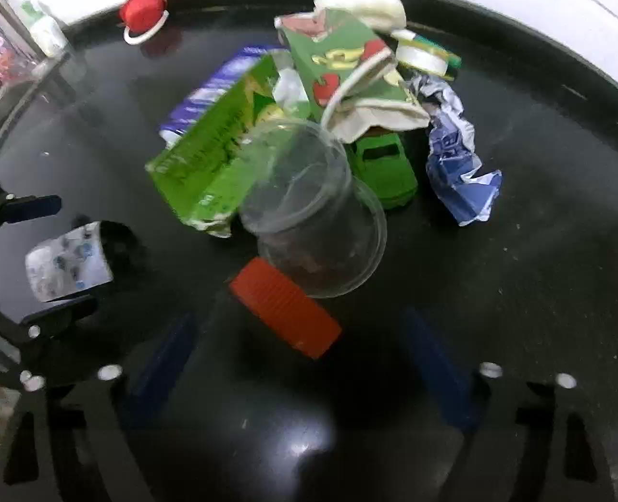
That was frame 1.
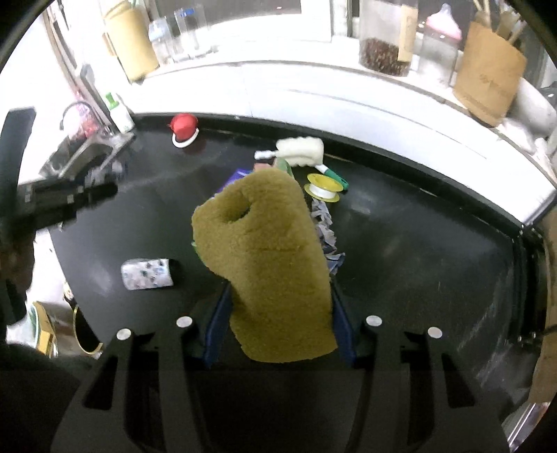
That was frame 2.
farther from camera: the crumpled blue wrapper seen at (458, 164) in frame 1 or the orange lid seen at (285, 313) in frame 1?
the crumpled blue wrapper
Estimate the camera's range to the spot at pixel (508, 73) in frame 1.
195 mm
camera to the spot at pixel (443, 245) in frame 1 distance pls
155 mm
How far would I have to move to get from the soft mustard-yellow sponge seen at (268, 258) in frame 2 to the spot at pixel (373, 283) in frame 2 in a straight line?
214 mm
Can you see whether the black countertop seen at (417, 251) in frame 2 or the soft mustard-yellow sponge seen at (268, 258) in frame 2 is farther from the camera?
the black countertop
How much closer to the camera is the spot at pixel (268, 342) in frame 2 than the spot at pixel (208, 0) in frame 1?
160 mm
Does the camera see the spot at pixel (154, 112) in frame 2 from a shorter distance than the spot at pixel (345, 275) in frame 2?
no
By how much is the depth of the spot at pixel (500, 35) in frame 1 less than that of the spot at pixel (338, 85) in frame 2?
80 mm
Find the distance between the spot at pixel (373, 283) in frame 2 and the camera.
260 mm
